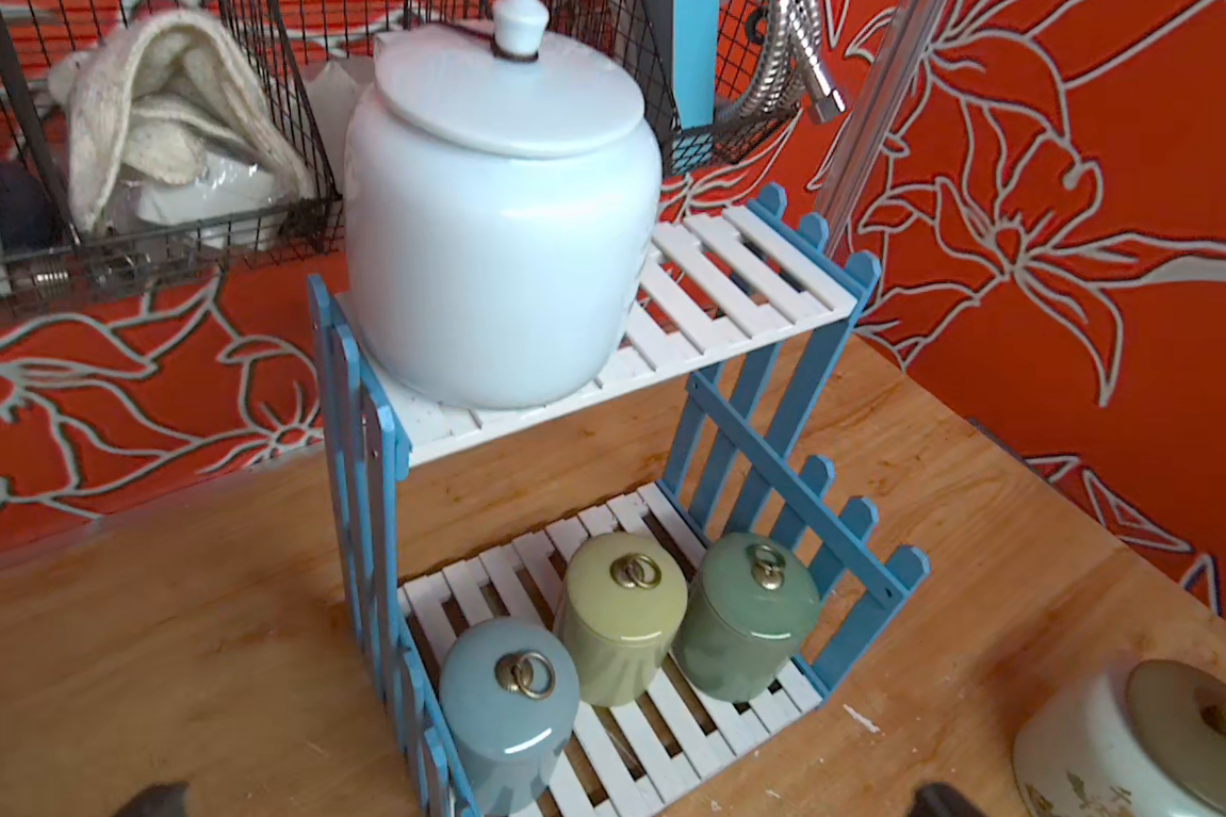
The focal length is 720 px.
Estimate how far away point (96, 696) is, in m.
0.470
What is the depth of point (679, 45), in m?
0.436
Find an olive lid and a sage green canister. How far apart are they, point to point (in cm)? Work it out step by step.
Olive lid: at (1204, 735), depth ~ 43.6 cm
Sage green canister: at (750, 620), depth ~ 45.8 cm
Gap across the image ~ 27.7 cm
Depth gap = 45.8 - 43.6 = 2.2 cm
Straight-line distance = sqrt(gap across the image**2 + depth gap**2) = sqrt(27.7**2 + 2.2**2) = 27.8 cm
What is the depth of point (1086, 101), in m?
0.686
